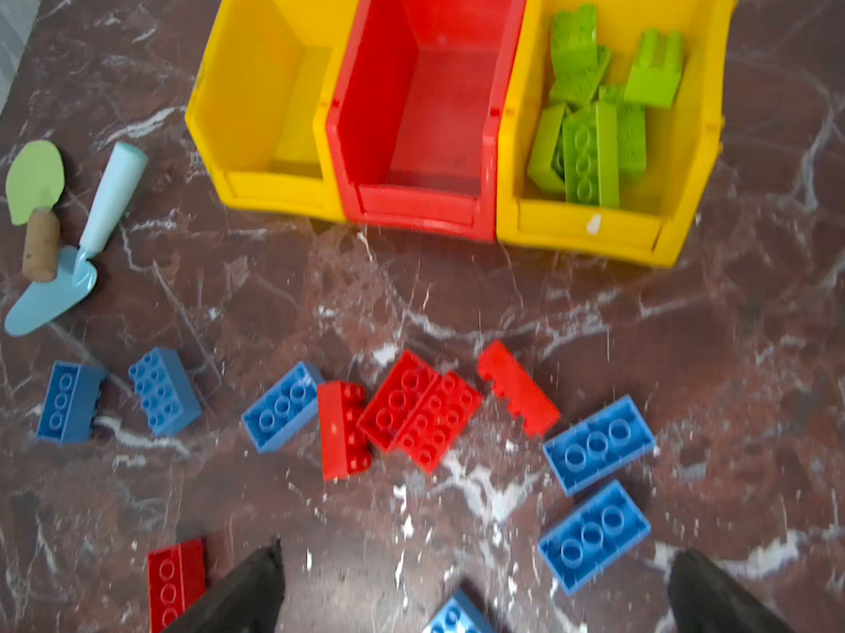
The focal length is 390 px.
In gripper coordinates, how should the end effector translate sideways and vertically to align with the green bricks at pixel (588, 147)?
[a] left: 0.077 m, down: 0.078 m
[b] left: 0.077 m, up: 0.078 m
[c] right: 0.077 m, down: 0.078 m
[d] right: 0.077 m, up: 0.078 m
d

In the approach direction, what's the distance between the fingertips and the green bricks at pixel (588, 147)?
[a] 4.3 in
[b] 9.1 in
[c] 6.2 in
b

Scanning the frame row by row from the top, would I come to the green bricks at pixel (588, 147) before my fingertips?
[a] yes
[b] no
a

